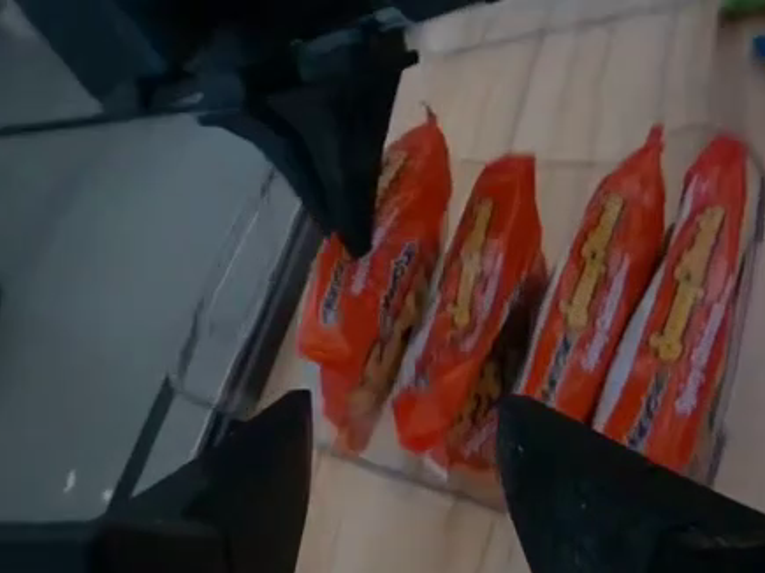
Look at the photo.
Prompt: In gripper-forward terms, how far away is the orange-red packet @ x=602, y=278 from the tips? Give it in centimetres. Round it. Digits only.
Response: 11

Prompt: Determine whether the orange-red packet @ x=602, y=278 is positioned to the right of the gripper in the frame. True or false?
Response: true

